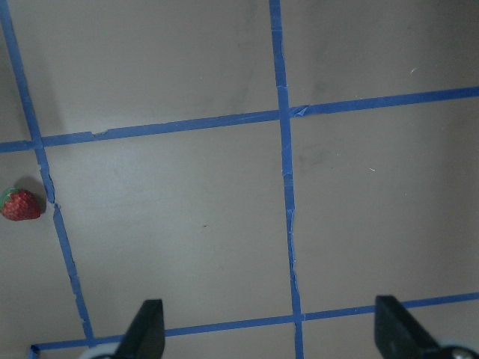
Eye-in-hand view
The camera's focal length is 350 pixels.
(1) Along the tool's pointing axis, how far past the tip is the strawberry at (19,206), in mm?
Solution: around 166mm
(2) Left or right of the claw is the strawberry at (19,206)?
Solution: left
